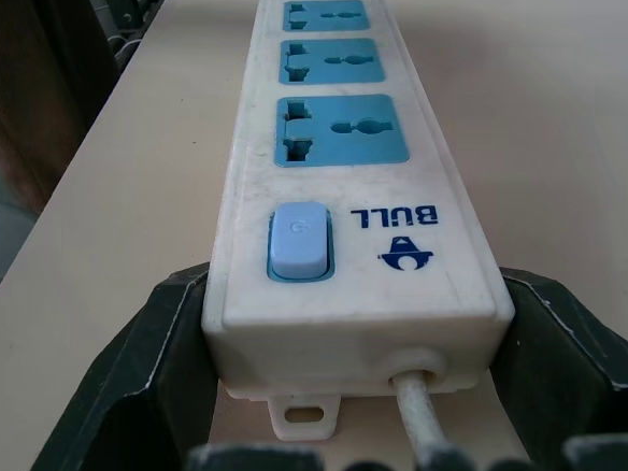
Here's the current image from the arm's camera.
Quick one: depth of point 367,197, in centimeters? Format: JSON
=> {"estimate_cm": 8.9}
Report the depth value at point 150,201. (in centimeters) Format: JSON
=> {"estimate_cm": 14.3}
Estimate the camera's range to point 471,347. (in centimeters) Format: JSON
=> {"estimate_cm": 7.5}
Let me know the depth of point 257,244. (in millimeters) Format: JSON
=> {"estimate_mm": 80}
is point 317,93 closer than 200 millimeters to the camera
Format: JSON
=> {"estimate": true}
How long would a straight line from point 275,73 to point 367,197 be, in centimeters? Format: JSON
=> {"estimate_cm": 6.1}
